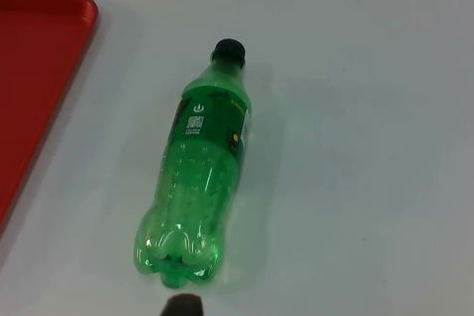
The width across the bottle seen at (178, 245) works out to 0.059 m.
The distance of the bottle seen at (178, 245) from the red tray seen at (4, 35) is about 0.353 m.
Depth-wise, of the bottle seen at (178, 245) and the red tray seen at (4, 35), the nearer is the bottle.
